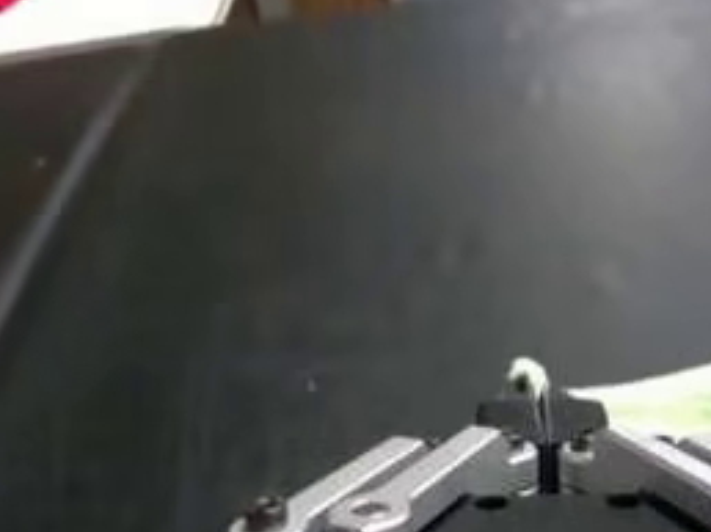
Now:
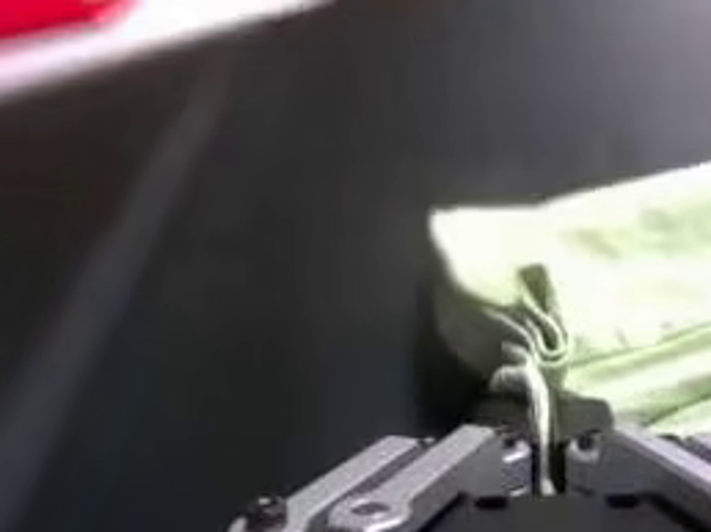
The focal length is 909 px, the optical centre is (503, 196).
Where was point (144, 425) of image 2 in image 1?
[24, 460]
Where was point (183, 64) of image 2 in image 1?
[82, 72]
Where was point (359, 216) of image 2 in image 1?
[235, 268]
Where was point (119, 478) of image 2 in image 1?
out of view
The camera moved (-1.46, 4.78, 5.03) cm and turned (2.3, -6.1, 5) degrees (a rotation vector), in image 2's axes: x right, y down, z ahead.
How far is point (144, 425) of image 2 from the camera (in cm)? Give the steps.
In image 1: (24, 460)
Lens distortion: small
Without the rotation = (24, 460) rotated by (-2.3, 6.1, -5) degrees = (161, 522)
Shift in y = 522 - 425 = 97 px
Pixels from centre = 522 - 196 = 326 px
Depth = (focal length * move down - pixels from centre * move ahead) / shift = (909 * 4.78 - 326 * 5.03) / 97 = (4345.02 - 1639.78) / 97 = 2705.24 / 97 = 27.9 cm
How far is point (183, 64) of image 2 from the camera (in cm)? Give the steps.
In image 1: (82, 72)
Lens distortion: small
Without the rotation = (82, 72) rotated by (-2.3, 6.1, -5) degrees = (189, 145)
Shift in y = 145 - 64 = 81 px
Pixels from centre = 145 - 196 = -51 px
Depth = (focal length * move down - pixels from centre * move ahead) / shift = (909 * 4.78 - (-51) * 5.03) / 81 = (4345.02 - (-256.53)) / 81 = 4601.55 / 81 = 56.8 cm
